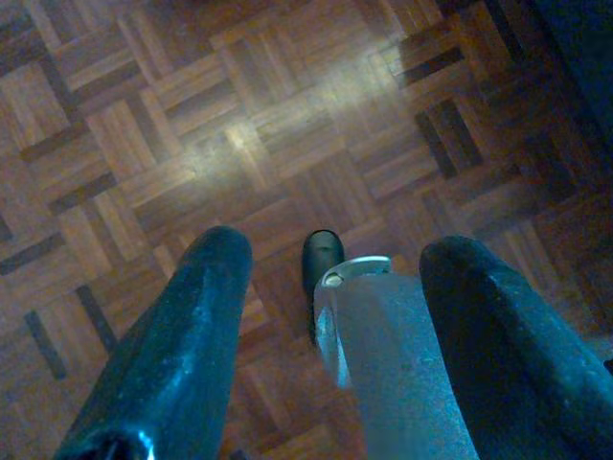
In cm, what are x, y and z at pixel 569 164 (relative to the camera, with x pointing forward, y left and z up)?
(66.3, -45.9, 11.2)

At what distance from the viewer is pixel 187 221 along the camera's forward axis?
2.132 feet

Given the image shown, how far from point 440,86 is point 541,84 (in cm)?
17.8

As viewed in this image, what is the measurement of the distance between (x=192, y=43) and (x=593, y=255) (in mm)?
779

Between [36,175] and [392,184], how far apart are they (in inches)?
23.54

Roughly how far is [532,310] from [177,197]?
2.102 feet

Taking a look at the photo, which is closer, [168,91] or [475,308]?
[475,308]

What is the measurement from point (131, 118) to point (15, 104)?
0.633ft

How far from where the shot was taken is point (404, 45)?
65.4 centimetres

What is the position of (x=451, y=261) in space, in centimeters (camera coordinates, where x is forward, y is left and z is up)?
(8.6, -3.3, -0.7)

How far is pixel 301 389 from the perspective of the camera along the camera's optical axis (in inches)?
25.69

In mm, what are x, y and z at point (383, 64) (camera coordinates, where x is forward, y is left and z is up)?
(649, -131, 277)

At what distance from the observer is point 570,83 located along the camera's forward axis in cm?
66.0

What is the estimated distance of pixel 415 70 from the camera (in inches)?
25.76

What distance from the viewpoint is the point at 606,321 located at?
0.662m

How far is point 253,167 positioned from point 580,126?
22.51 inches

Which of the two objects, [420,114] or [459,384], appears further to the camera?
[420,114]

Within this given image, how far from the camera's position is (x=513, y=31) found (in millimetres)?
661

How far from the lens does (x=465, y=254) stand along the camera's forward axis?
3.27 inches

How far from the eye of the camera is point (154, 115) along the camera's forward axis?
649mm

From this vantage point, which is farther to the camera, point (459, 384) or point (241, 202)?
point (241, 202)
